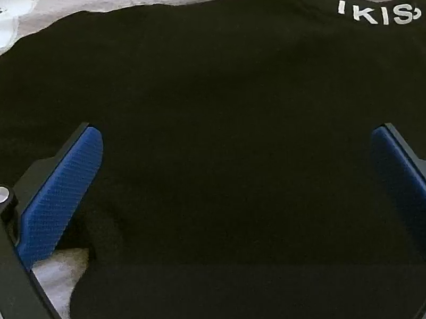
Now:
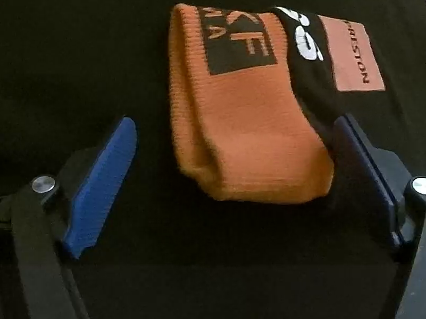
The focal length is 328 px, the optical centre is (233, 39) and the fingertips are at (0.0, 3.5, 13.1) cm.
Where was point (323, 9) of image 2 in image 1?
[355, 72]
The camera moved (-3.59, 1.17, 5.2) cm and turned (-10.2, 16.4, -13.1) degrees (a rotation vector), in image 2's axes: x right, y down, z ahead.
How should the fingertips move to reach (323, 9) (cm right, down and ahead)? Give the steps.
In image 1: (355, 72)
Lens distortion: small
Corrected for the turn = (355, 72) rotated by (10.2, -16.4, 13.1) degrees = (253, 28)
Shift in x = 253 - 323 = -70 px
Pixels from centre = 253 - 233 = 20 px
Depth = (focal length * move right - pixels from centre * move ahead) / shift = (328 * (-3.59) - 20 * 5.2) / (-70) = (-1177.52 - 104) / (-70) = -1281.52 / (-70) = 18.3 cm
Right of the camera ~ 5.2 cm
Down from the camera ~ -1.7 cm
Offset = (right, down, depth) - fingertips = (5.2, -1.7, 18.3) - (0.0, 3.5, 13.1) = (5.2, -5.2, 5.2) cm
Is that point where the fingertips would close? no
